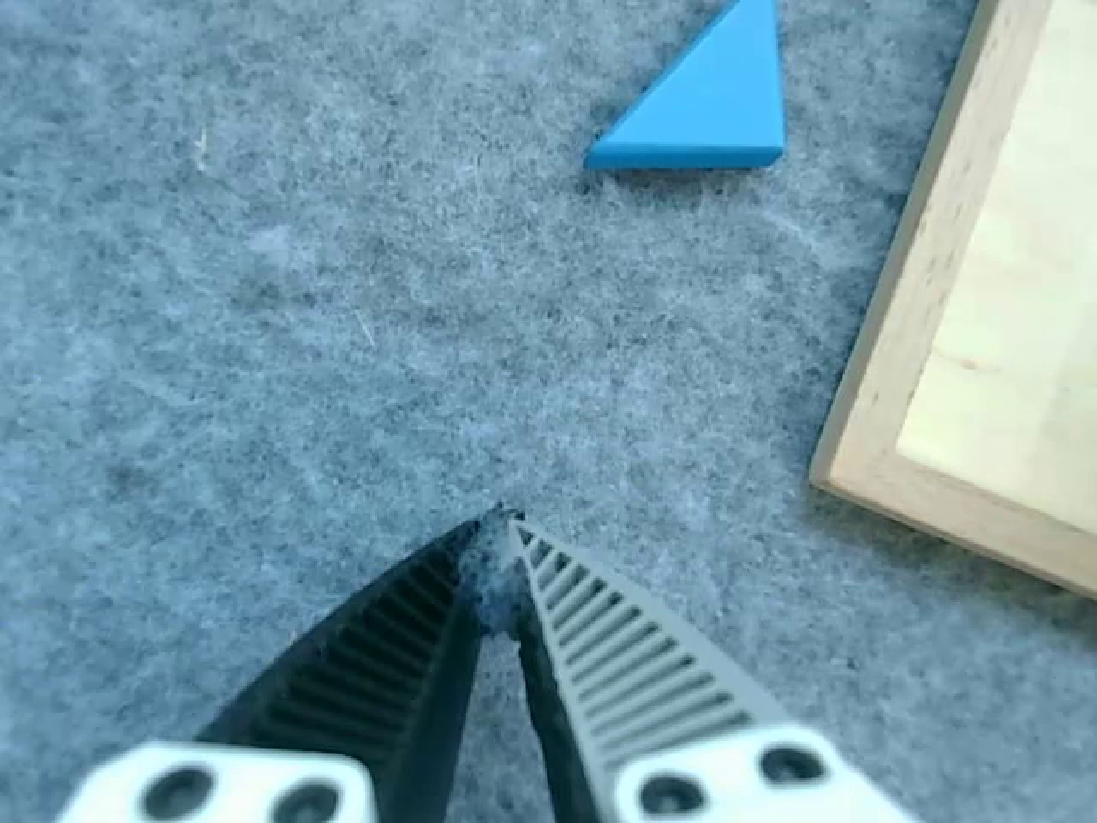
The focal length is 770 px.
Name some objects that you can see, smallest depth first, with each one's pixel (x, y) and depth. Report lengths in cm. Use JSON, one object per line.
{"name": "blue triangle block", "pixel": [719, 105], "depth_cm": 13.1}
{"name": "wooden tray", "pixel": [964, 410], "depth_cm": 13.6}

